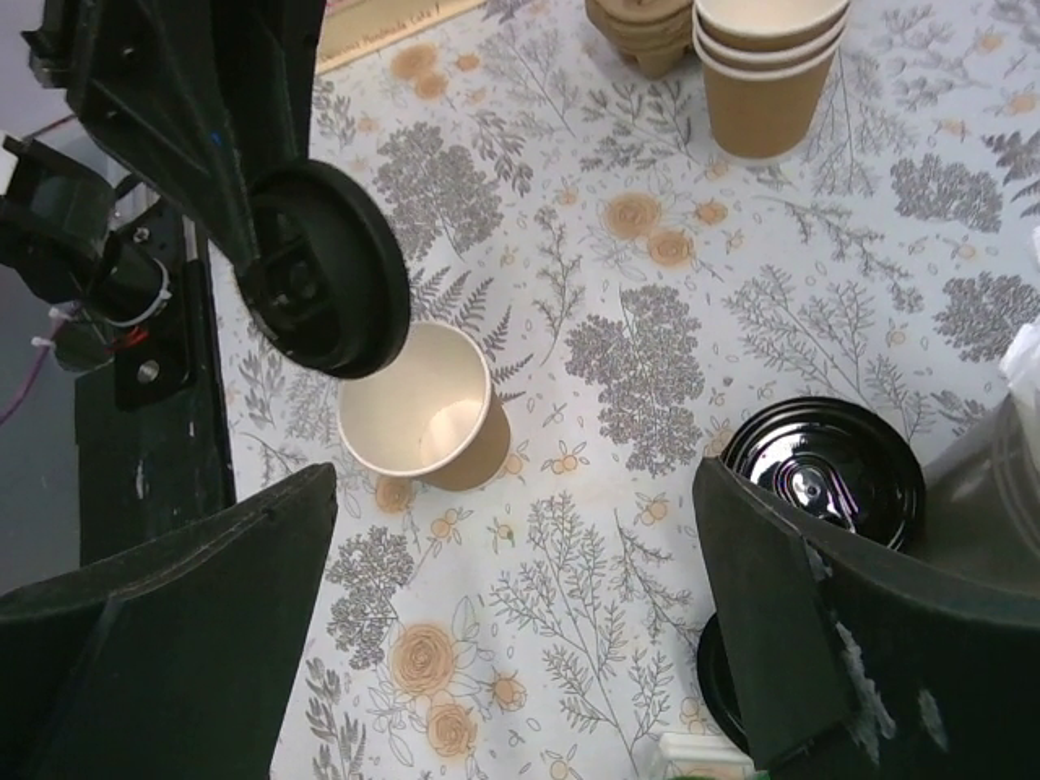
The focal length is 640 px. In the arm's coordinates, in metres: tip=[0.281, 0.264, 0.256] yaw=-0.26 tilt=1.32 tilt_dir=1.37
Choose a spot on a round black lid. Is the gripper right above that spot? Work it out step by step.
Round black lid: pixel (712, 665)
Going straight down, the gripper lands at: (618, 606)
Offset right in the image: about 0.047 m
Offset up in the image: about -0.033 m
Image right, in the arm's axes = (cos(yaw), sin(yaw)) = (cos(-0.26), sin(-0.26)) = (0.966, -0.257)
Image up, in the arm's axes = (-sin(yaw), cos(yaw)) = (0.257, 0.966)
Move = offset right * image right + offset up * image up = 0.047 * (0.966, -0.257) + (-0.033) * (0.257, 0.966) = (0.037, -0.044) m
Goal = tip + move = (0.281, 0.264) + (0.037, -0.044) = (0.318, 0.220) m
Distance to move = sqrt(0.037^2 + (-0.044)^2) = 0.057 m
Lined up (within 0.02 m)? 0.057 >= 0.02, so no
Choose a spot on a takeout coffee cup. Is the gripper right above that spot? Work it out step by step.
Takeout coffee cup: pixel (749, 25)
Going straight down, the gripper lands at: (618, 606)
Offset right in the image: about 0.104 m
Offset up in the image: about 0.286 m
Image right, in the arm's axes = (cos(yaw), sin(yaw)) = (cos(-0.26), sin(-0.26)) = (0.966, -0.257)
Image up, in the arm's axes = (-sin(yaw), cos(yaw)) = (0.257, 0.966)
Move = offset right * image right + offset up * image up = 0.104 * (0.966, -0.257) + 0.286 * (0.257, 0.966) = (0.174, 0.250) m
Goal = tip + move = (0.281, 0.264) + (0.174, 0.250) = (0.455, 0.514) m
Distance to move = sqrt(0.174^2 + 0.250^2) = 0.305 m
Lined up (within 0.02 m)? 0.305 >= 0.02, so no
